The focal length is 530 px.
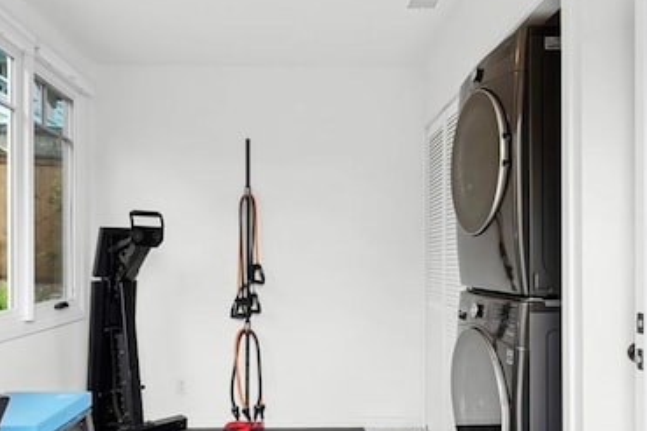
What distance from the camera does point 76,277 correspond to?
3.57m

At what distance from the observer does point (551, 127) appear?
1.93m

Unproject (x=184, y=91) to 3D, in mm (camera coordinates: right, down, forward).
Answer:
(-990, -871, 3876)

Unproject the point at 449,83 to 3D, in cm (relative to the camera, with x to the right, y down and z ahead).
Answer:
(72, -75, 311)

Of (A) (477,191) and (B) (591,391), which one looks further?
(A) (477,191)

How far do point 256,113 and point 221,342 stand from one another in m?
1.66

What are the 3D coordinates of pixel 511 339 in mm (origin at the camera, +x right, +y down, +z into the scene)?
(702, 465, 1952)

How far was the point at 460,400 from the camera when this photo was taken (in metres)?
2.47

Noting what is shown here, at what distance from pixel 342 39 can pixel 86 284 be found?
7.82 feet

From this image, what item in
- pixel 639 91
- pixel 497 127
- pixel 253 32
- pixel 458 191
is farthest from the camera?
pixel 253 32

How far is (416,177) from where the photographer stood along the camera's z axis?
12.6 feet

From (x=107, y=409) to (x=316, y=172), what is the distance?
208 centimetres

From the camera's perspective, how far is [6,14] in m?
2.70

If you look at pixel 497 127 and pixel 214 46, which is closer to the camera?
pixel 497 127

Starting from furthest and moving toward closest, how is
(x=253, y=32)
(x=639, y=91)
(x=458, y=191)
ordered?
(x=253, y=32) → (x=458, y=191) → (x=639, y=91)

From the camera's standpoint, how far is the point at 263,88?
12.7 ft

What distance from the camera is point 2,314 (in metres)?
2.67

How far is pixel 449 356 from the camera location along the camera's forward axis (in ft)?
9.97

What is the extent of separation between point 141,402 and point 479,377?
220 centimetres

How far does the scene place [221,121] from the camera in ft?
12.7

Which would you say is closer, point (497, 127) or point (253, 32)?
point (497, 127)

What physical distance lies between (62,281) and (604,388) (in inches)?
127

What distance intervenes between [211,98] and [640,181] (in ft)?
9.80
